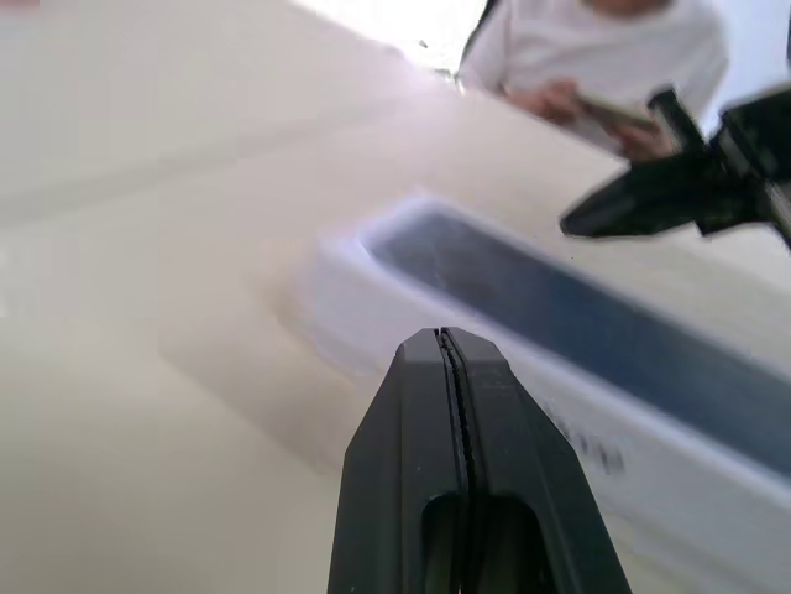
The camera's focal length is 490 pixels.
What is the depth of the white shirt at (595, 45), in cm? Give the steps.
True size ≈ 45.4 cm
Endpoints: (479, 32), (727, 61)
Size in the image = √((727 − 479)² + (61 − 32)²) = 250 px
Depth = focal length × true size ÷ size in the image = 490 × 45.4 ÷ 250 = 89.0 cm
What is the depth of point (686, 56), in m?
0.875
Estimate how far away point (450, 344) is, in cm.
8.6
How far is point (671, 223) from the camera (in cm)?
20.5
